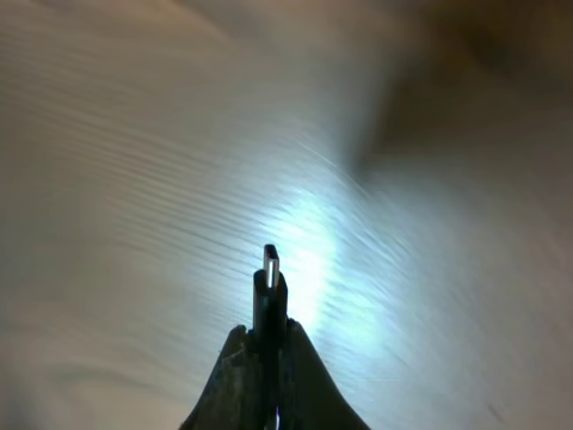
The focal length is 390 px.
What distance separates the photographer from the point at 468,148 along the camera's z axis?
12.5cm

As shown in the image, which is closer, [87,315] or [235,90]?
[235,90]

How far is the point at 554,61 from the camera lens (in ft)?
0.362

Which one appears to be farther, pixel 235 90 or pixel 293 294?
pixel 293 294

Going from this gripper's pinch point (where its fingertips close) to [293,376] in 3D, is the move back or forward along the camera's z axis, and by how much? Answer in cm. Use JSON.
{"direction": "back", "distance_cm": 2.7}

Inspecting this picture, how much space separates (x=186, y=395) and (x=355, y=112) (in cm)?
17.4

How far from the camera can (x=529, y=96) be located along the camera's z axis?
0.115 metres

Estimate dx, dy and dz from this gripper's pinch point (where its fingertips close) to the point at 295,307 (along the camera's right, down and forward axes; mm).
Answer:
(11, 5, 71)

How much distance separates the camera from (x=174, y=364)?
0.204m

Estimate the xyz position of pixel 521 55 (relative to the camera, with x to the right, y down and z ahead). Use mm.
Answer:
(65, -44, 112)

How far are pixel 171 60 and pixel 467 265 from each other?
0.430 ft

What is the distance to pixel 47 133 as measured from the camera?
0.584ft

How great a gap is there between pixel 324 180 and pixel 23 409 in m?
0.303

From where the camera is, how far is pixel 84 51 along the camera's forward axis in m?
0.156

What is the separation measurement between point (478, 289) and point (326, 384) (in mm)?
95

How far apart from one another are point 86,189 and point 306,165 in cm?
11.2

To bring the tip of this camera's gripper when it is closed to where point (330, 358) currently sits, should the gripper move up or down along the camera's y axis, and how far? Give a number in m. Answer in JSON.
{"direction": "down", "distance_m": 0.028}

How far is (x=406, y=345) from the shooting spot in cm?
15.5

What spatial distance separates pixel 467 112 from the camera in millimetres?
121

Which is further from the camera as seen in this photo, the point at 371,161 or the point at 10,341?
the point at 10,341

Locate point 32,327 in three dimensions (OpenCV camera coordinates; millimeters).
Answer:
(-165, 74, 238)

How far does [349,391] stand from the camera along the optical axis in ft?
0.565

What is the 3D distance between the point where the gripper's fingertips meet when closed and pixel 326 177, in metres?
0.071

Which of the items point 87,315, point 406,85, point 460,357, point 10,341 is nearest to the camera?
point 406,85

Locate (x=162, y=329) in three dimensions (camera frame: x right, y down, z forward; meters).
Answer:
(-0.065, 0.060, 0.198)

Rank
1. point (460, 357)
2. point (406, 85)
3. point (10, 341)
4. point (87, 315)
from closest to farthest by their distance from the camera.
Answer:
point (406, 85), point (460, 357), point (87, 315), point (10, 341)

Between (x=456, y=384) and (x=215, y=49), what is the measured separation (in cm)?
15.6
